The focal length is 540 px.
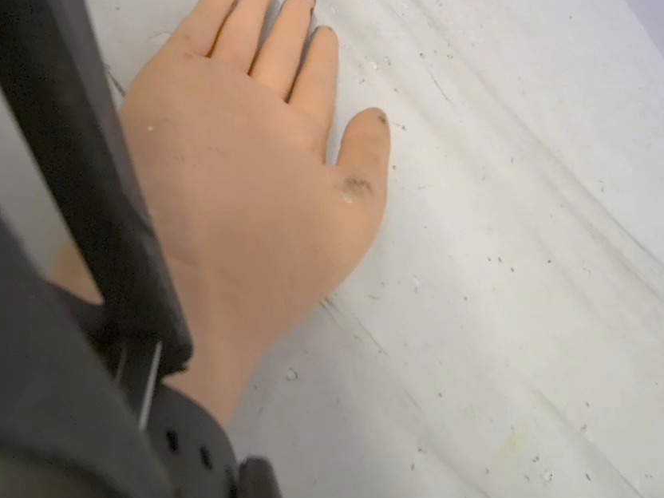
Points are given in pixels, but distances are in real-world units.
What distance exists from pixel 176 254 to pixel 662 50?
47.3 centimetres

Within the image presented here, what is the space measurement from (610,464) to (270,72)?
0.663 ft

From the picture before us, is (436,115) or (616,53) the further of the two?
(616,53)

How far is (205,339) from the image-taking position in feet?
0.386

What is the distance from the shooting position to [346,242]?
0.541 ft

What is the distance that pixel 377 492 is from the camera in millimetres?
185

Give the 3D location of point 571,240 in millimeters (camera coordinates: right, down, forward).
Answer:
(114, -6, 297)

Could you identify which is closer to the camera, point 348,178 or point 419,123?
point 348,178

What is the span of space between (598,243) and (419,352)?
14.5cm

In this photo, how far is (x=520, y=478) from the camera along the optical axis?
0.730 feet

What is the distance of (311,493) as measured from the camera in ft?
0.561

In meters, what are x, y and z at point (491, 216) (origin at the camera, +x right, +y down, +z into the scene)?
(0.070, -0.016, 0.268)

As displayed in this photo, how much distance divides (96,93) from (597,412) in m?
0.257

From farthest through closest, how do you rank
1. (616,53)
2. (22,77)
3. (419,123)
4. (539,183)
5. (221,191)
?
(616,53) → (539,183) → (419,123) → (221,191) → (22,77)

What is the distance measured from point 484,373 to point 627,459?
7.7 centimetres

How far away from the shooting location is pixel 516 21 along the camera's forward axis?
356 mm

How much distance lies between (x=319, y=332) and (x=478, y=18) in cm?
22.8

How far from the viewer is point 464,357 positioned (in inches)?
8.94

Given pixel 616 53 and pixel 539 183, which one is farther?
pixel 616 53

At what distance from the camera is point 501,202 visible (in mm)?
277

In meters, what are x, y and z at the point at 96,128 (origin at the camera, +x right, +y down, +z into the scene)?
(-0.027, -0.013, 0.056)

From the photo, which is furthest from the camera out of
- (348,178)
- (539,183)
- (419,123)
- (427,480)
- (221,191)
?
(539,183)

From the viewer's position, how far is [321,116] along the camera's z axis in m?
0.195
